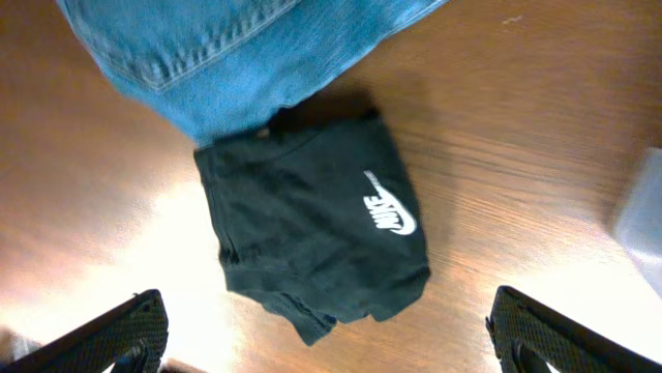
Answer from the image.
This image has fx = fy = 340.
### Check the distance from my fingertips to the jeans at (221,61). (Unit: centimetres) No need to be exact. Digits only.
17

### What direction, left or right, puts the gripper in line with the white logo at (391,217)?
right

### Would the gripper still be short of the white logo at (391,217) after advancing 20 centimeters in the direction it points?
no

